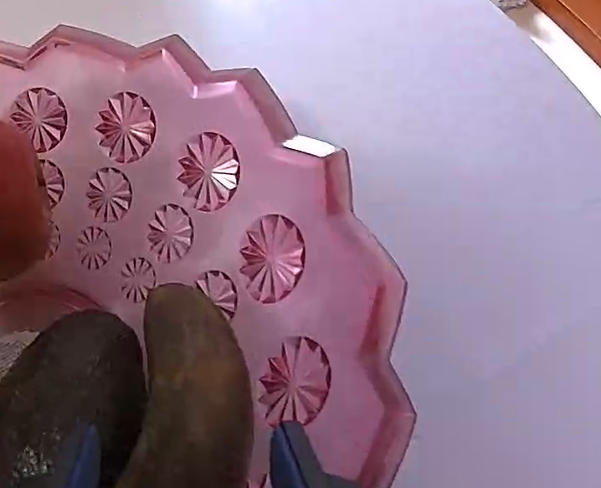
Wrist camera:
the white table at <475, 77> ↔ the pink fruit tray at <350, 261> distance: 7.8 in.
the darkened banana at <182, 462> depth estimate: 4.8 in.
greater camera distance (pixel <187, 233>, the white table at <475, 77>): The white table at <475, 77>.
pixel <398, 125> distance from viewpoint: 10.4 in.
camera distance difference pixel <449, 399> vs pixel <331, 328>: 1.9 in.
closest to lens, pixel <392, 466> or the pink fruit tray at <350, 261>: Pixel <392, 466>.
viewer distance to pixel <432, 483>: 7.2 in.
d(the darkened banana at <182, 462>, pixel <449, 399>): 4.7 in.
